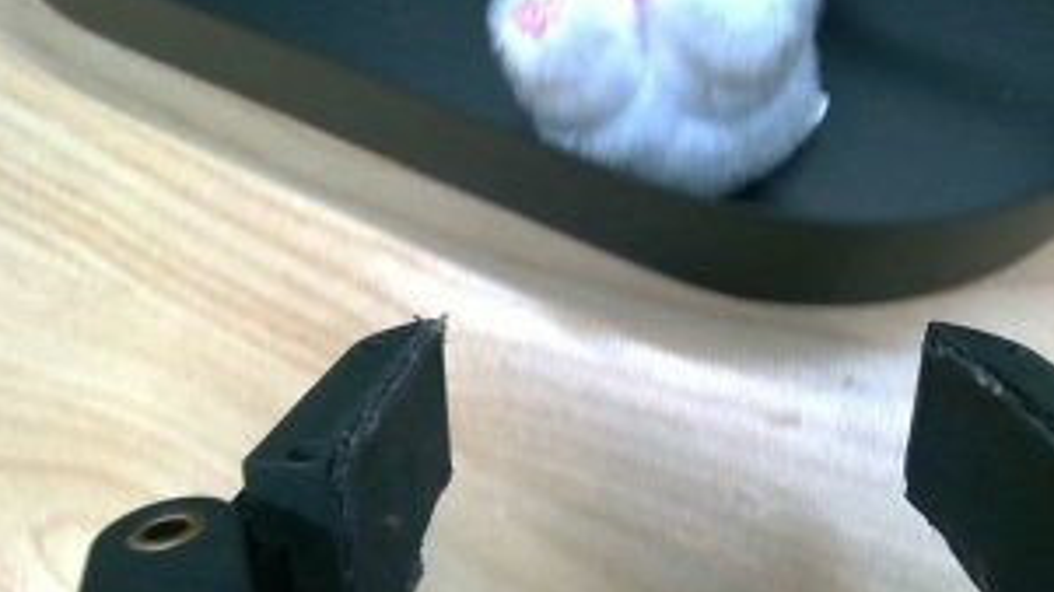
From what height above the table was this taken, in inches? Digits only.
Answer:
5.2
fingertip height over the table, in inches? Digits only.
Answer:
1.0
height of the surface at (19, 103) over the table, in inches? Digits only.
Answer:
0.0
